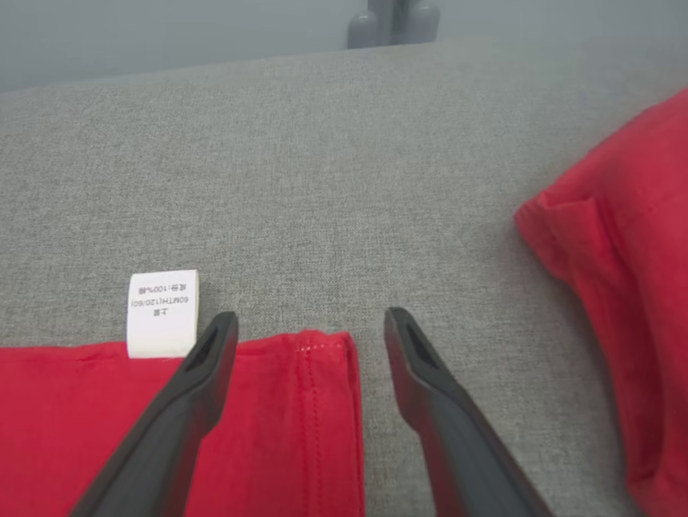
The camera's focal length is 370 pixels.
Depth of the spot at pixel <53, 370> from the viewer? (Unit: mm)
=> Approx. 127mm.
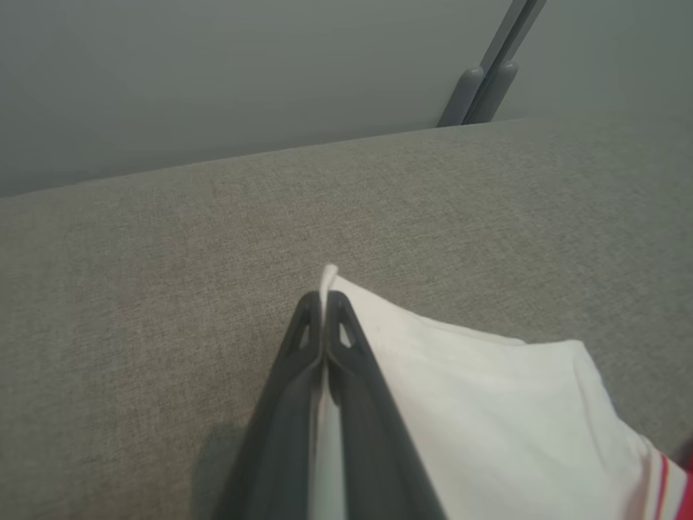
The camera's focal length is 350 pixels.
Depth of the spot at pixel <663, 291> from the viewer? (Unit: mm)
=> Approx. 203mm.
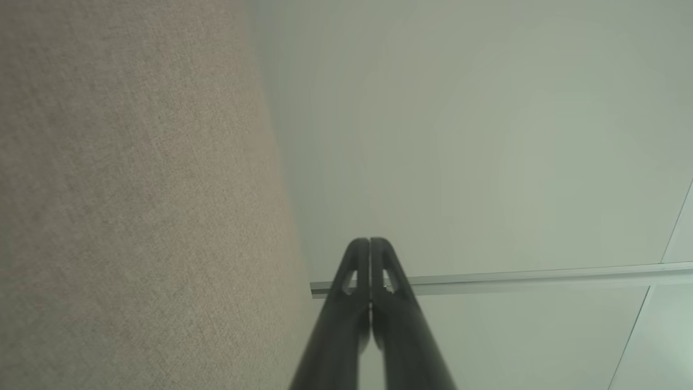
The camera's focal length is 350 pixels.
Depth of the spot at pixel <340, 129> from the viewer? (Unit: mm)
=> Approx. 798mm.
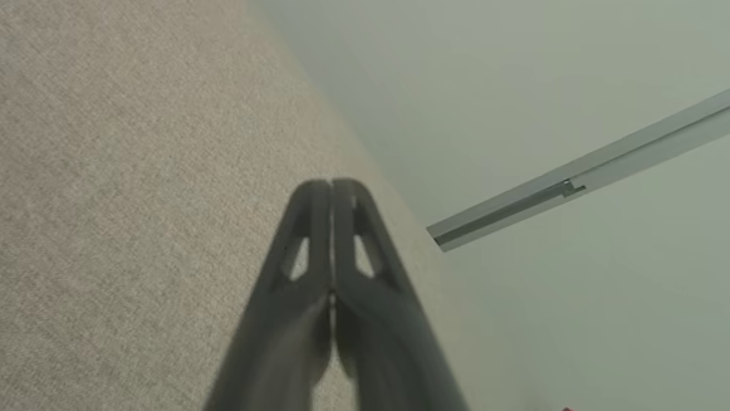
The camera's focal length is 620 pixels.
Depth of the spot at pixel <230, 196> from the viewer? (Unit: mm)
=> Approx. 308mm.
